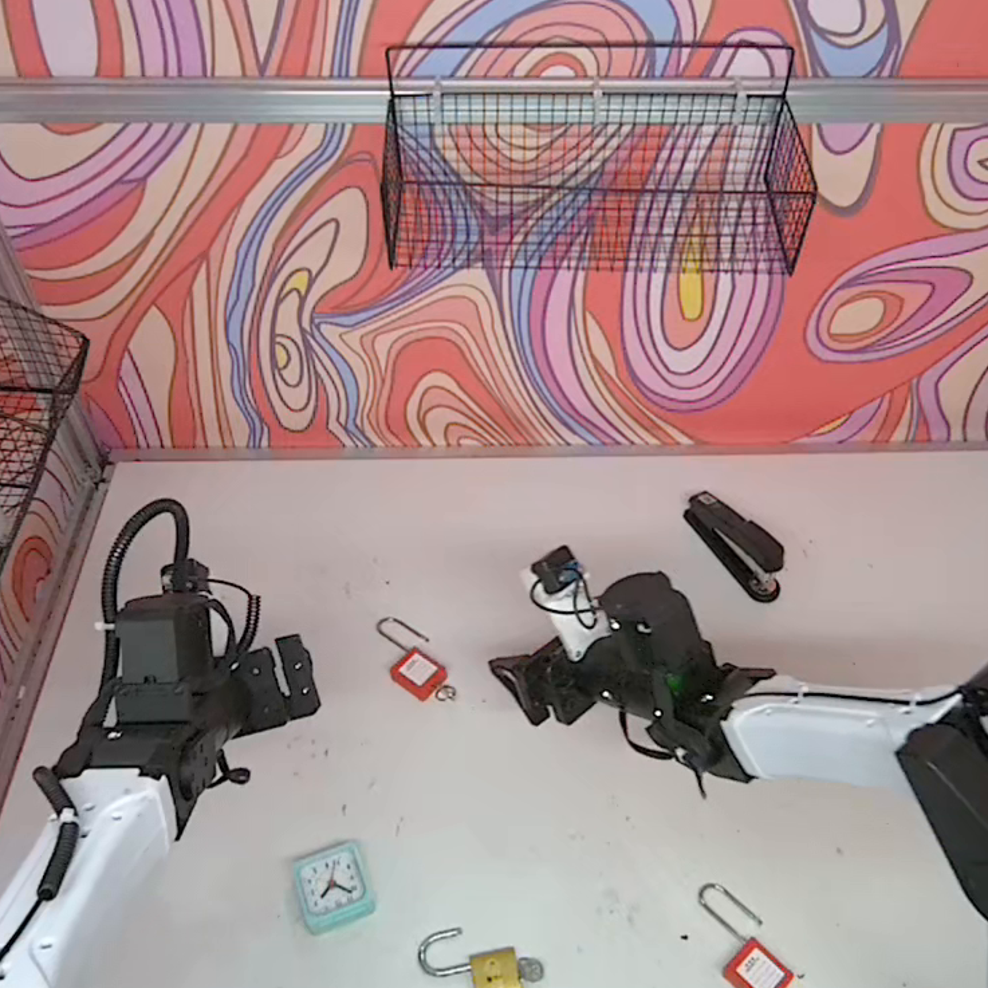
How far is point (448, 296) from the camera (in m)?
1.115
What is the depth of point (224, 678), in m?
0.760
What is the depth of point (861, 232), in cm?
105.9
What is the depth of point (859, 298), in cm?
112.7
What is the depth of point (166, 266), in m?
1.077
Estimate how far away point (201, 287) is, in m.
1.095
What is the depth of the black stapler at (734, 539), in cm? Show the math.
Actual span ≈ 14.8 cm
Edge pixels: (690, 495), (778, 583)
Span in pixels = √((778 - 690)² + (583 - 495)²) = 124 px
Focal length ≈ 980 px
Distance from the camera = focal length · actual span / span in pixels = 980 · 14.8 / 124 = 117.0 cm
